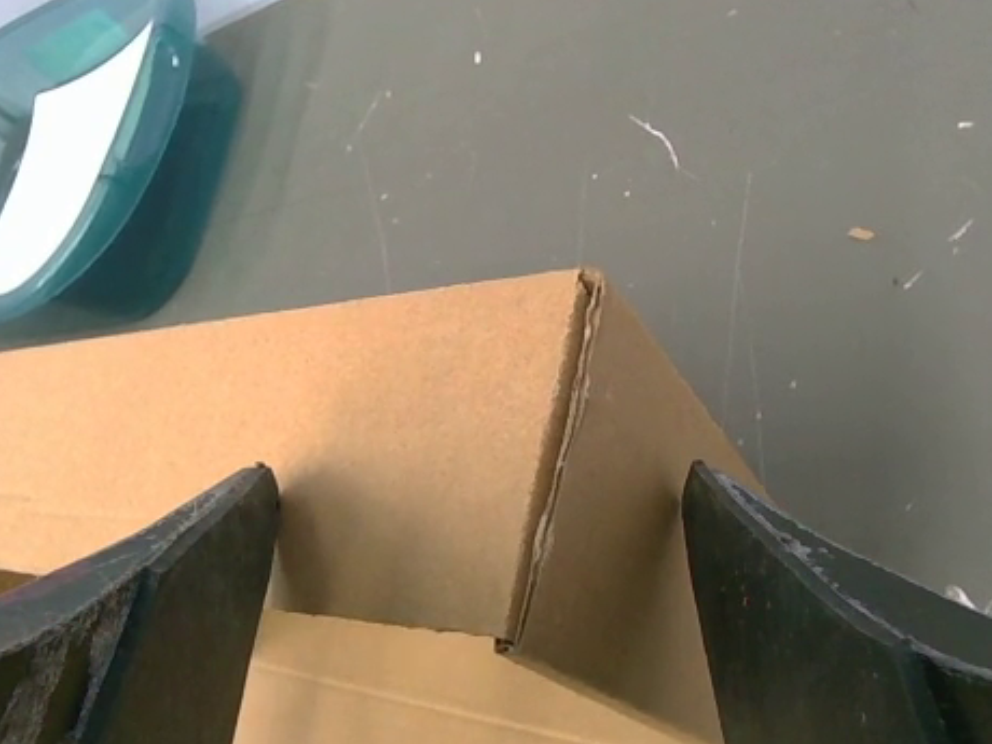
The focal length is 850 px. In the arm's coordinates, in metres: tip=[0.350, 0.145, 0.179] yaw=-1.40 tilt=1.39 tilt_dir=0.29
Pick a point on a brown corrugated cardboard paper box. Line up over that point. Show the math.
Brown corrugated cardboard paper box: at (477, 449)
Spot straight below the gripper: (483, 486)
Offset right in the picture ≈ 0.010 m
Offset up in the picture ≈ -0.002 m
Picture right, in the arm's axes = (cos(yaw), sin(yaw)) = (cos(-1.40), sin(-1.40)) = (0.170, -0.985)
Picture up, in the arm's axes = (-sin(yaw), cos(yaw)) = (0.985, 0.170)
Move = offset right * picture right + offset up * picture up = 0.010 * (0.170, -0.985) + (-0.002) * (0.985, 0.170) = (0.000, -0.010) m
New position = tip + move = (0.350, 0.145) + (0.000, -0.010) = (0.350, 0.135) m
Distance to move = sqrt(0.000^2 + (-0.010)^2) = 0.010 m
Lined up before the move (within 0.02 m)? 0.010 < 0.02, so yes
